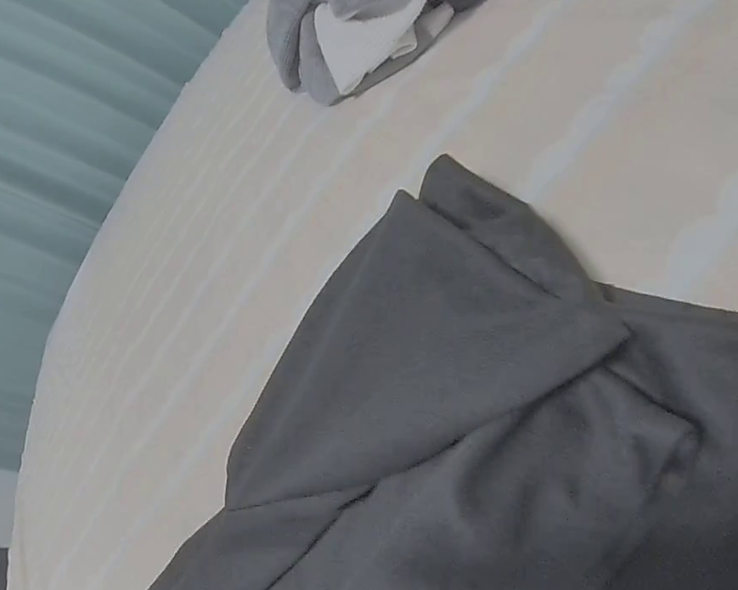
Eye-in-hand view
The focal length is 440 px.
Is point [394, 153] more remote from the camera than point [70, 544]?
no
Is point [555, 123] more remote from the camera than point [218, 340]?
no
Is point [373, 458] more remote from the camera than point [244, 415]?
no
Is distance camera to point [48, 179] smaller than 70 cm?
no
From point [70, 544], how far is point [555, 123] in cm? A rough figure will do.
64 cm
